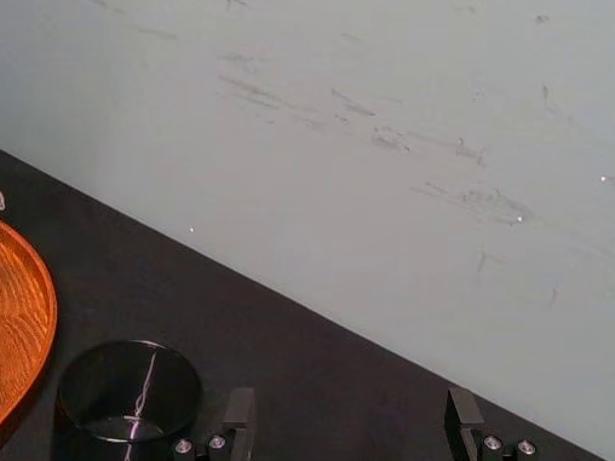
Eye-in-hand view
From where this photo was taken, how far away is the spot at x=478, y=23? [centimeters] 32.4 centimeters
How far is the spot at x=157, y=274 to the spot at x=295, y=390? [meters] 0.161 meters
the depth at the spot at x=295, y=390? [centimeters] 34.1 centimeters
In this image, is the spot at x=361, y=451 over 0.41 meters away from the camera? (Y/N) N
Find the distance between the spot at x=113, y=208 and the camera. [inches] 19.2 inches
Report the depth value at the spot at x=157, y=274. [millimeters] 415 millimeters
